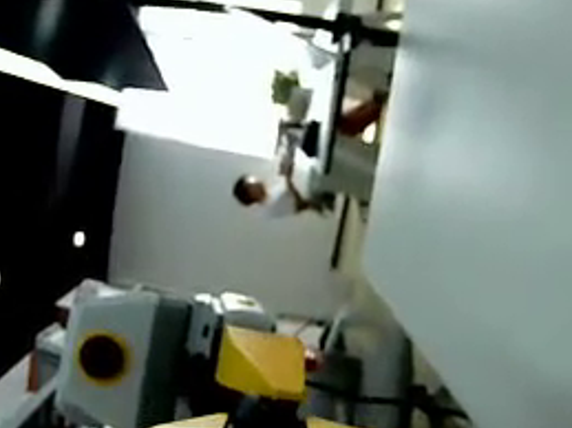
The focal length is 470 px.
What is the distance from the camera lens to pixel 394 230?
0.72m

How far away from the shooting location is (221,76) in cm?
424.6

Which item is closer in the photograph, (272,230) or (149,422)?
(149,422)

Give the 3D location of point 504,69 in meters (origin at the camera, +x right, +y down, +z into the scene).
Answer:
(0.221, -0.142, 0.418)

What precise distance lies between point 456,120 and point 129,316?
0.46 metres

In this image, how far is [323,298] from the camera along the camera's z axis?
481.0cm

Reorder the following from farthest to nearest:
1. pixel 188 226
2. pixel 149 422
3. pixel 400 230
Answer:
pixel 188 226 > pixel 400 230 > pixel 149 422

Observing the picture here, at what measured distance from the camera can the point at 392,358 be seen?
1.70m

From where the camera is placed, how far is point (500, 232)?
390 mm

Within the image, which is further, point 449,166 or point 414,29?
point 414,29

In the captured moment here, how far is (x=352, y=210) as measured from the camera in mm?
4606

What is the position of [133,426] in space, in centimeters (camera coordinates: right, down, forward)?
(-7.4, 10.8, 20.8)

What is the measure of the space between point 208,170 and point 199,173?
0.09 meters

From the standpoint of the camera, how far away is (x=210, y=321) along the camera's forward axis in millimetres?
220

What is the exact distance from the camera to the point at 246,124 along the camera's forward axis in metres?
4.38

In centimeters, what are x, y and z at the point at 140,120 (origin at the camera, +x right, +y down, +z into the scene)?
(-141.1, -91.0, 433.7)

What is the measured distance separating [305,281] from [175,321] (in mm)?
4602

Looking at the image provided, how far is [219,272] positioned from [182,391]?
4.59 meters

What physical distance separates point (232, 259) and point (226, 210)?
50.9cm

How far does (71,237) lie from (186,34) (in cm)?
218.2

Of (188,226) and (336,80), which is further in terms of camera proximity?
(188,226)

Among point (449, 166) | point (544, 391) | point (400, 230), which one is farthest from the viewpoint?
point (400, 230)

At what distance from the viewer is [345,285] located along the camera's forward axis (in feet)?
15.31
